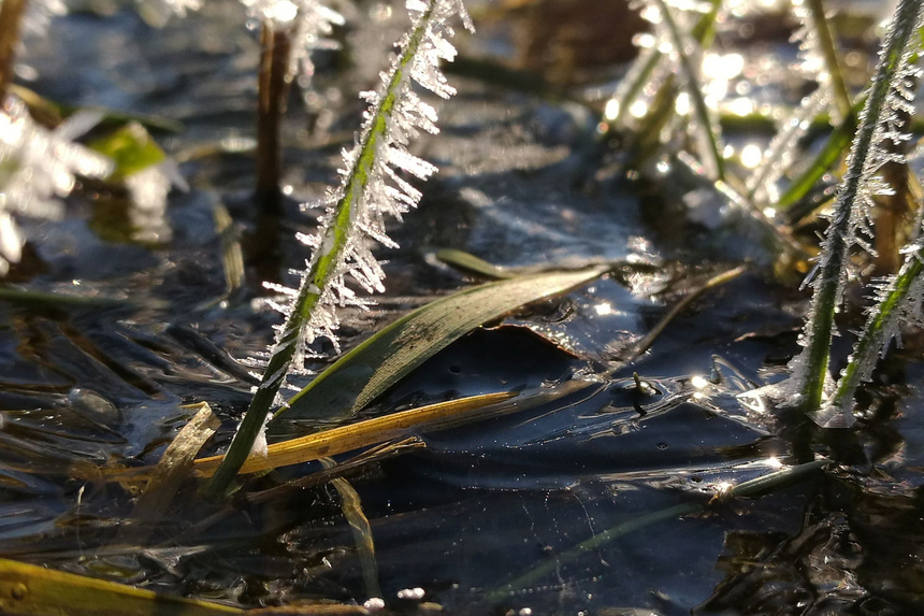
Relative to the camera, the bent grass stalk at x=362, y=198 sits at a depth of 16.4 centimeters.
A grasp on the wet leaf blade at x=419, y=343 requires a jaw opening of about 0.5 centimeters.
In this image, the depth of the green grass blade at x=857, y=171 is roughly 17.1 centimeters.
